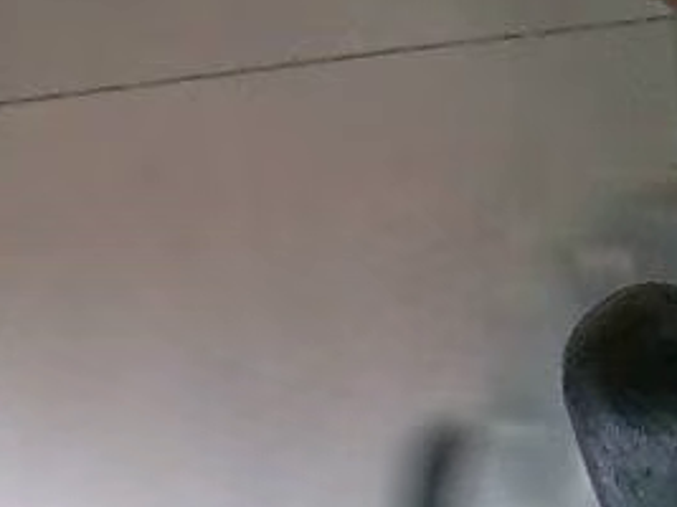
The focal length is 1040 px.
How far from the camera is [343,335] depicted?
0.56 metres

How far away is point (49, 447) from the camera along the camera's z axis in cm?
56.1

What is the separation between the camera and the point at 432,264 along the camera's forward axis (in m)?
0.56

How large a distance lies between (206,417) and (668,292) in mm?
478

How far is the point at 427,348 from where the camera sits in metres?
0.56

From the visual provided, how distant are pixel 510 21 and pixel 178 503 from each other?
1.034 feet

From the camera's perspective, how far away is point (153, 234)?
1.849 feet

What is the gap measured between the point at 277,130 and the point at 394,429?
17.2 centimetres

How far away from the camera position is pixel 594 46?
1.886 ft

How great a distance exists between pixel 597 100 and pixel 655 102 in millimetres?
30

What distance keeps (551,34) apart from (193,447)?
292 mm

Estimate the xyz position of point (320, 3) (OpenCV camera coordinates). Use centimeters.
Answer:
(-1.1, -13.5, 57.2)

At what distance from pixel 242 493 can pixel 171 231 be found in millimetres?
148

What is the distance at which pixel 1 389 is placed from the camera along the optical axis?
0.56 metres

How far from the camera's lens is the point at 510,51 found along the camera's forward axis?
22.54 inches

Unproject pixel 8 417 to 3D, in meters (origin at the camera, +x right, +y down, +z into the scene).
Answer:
(-0.185, 0.092, 0.561)

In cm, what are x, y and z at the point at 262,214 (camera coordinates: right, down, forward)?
(-4.2, -2.1, 56.3)

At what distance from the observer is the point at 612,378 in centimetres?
9.7
